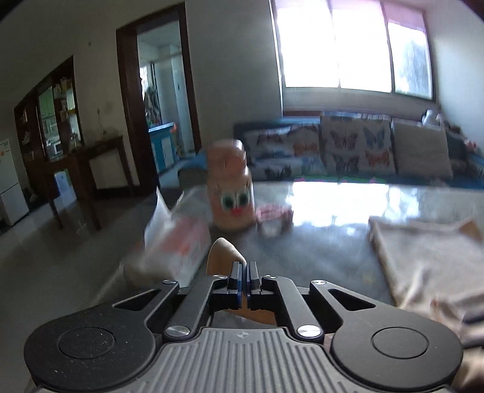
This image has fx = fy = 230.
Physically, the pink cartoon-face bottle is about 163 millimeters in length.
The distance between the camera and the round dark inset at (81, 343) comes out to 45 millimeters.
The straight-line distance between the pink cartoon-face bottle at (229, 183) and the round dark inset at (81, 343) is 340 millimeters.
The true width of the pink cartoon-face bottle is 78 millimeters.
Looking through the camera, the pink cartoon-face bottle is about 373 millimeters away.
